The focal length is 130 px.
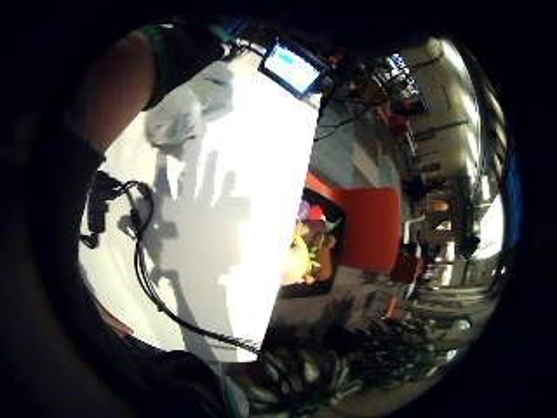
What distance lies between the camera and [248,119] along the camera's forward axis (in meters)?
0.18
